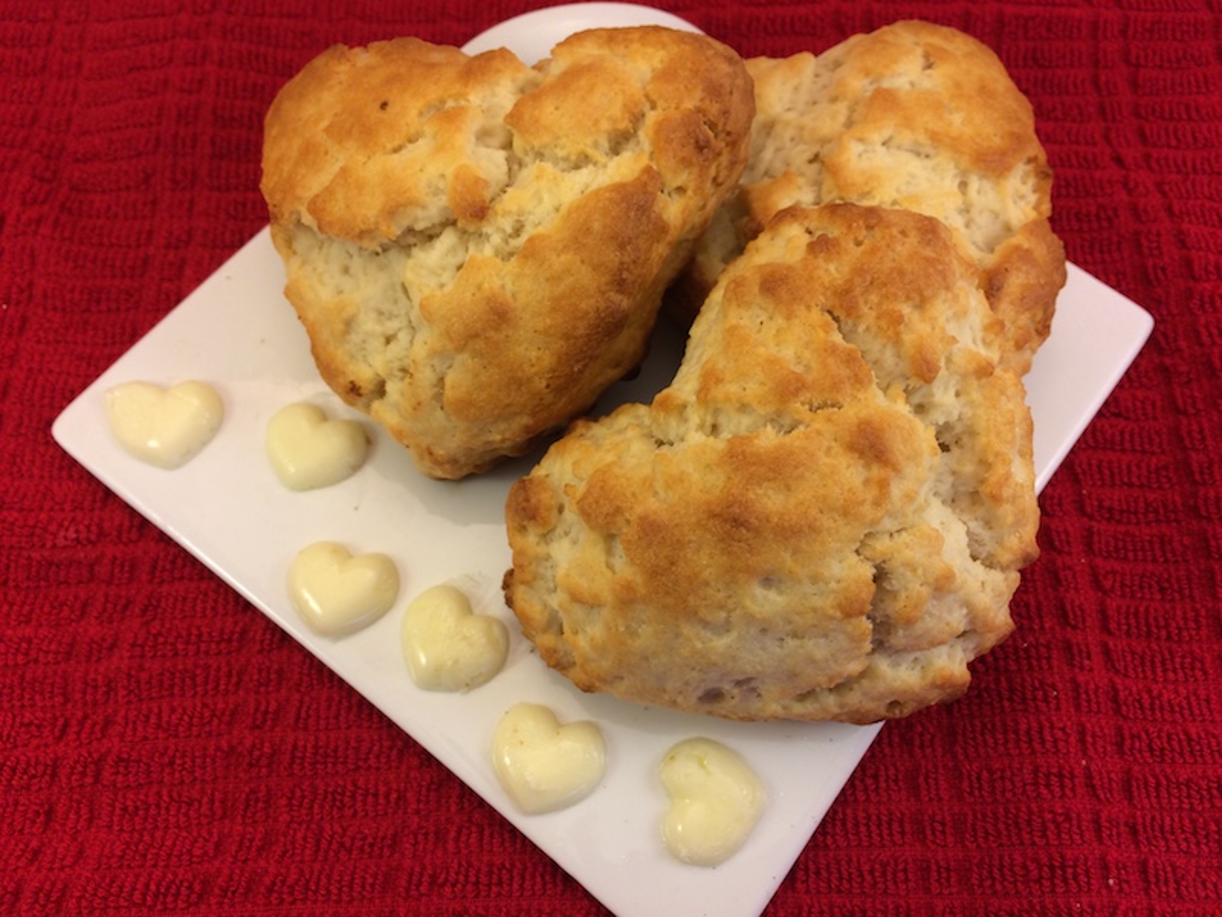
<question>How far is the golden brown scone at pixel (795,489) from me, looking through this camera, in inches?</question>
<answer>Approximately 8.2 in</answer>
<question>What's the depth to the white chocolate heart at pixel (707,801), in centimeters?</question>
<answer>Approximately 23.2 cm</answer>
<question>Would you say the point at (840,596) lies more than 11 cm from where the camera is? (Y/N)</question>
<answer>Y</answer>
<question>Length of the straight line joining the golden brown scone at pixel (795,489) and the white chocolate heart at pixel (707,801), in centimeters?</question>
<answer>Approximately 5.4 cm</answer>
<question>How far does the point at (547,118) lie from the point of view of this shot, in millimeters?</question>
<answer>Approximately 230 mm</answer>
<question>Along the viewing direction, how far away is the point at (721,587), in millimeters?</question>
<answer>Approximately 212 mm</answer>
